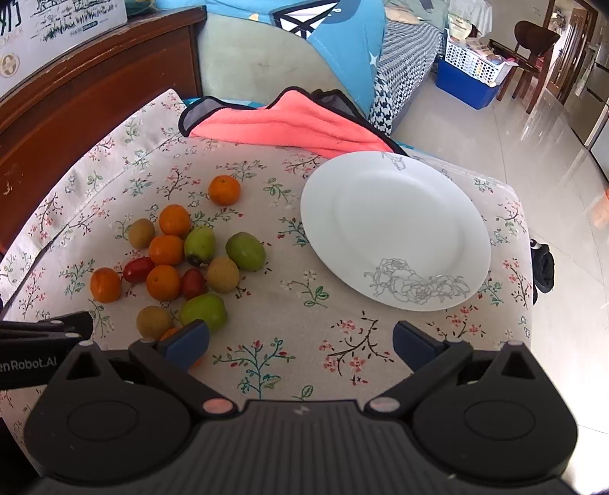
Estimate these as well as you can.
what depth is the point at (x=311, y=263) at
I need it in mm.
Roughly 246 millimetres from the viewpoint.
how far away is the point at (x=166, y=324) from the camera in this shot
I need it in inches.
It's roughly 7.5 inches from the lens.
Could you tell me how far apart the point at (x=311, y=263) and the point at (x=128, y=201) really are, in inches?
That's roughly 8.7 inches.
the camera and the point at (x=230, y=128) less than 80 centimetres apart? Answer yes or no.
Yes
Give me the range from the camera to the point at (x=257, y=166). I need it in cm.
I'd estimate 32.6 centimetres.
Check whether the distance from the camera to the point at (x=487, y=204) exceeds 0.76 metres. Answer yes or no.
No
